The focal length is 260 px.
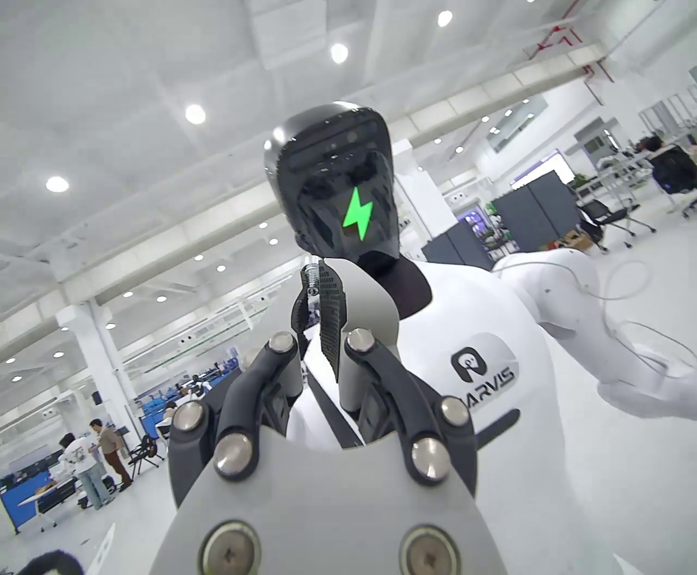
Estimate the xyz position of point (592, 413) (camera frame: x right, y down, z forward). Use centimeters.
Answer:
(145.6, 75.0, 129.8)

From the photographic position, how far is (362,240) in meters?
0.340

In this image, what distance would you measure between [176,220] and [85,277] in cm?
198.1

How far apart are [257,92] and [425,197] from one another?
3.222 meters

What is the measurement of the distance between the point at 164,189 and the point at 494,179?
280.84 inches

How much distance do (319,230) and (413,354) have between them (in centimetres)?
18.4

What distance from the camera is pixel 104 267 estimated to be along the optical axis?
15.967 feet

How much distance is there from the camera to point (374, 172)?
0.316 meters

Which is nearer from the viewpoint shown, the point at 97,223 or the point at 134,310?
the point at 97,223

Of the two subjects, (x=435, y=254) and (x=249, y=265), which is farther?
(x=249, y=265)

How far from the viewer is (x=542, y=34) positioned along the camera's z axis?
15.383 feet

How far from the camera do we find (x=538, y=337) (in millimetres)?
279

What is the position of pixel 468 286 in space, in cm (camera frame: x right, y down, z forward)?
(17.4, 1.1, 32.7)

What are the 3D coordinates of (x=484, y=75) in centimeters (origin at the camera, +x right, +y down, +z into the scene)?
(325.0, -428.7, 513.9)

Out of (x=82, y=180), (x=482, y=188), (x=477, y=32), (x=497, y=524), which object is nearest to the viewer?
(x=497, y=524)

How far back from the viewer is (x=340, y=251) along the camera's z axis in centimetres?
34.5

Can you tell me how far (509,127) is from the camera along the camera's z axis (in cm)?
608.9

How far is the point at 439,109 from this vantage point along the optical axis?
5.211 meters

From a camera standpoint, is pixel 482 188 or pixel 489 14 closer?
pixel 489 14

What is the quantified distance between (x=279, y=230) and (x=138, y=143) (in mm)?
3221

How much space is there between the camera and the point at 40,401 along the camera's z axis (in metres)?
5.845

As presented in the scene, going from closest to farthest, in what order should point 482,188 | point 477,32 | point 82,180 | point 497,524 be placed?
point 497,524 < point 82,180 < point 477,32 < point 482,188

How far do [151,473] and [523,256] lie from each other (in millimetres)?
6580
